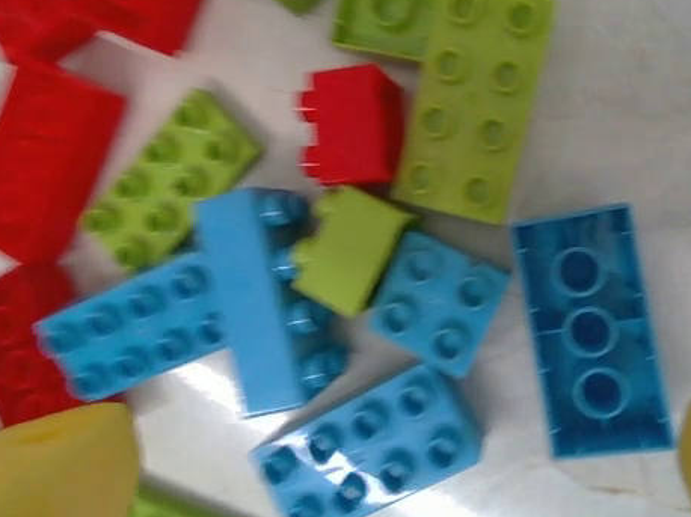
Q: Is the blue brick seen at <288, 356> down or up from the lime brick seen at <489, 36> as it appears in the image? Return JSON.
A: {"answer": "down"}
Q: What direction should the gripper shift laterally to get farther from the lime brick seen at <489, 36>? Return JSON.
A: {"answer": "left"}
Q: On which side of the blue brick seen at <288, 356> do the gripper's jaws appear in the photo, left or right? Return JSON.
A: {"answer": "right"}
Q: If the goal is to move the gripper away from the blue lego seen at <596, 360>, is the correct sideways direction left or right? Return JSON.
A: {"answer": "left"}
Q: With respect to the image's vertical axis, is the blue lego seen at <596, 360> displaced down or up from the lime brick seen at <489, 36>? Return JSON.
A: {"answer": "down"}
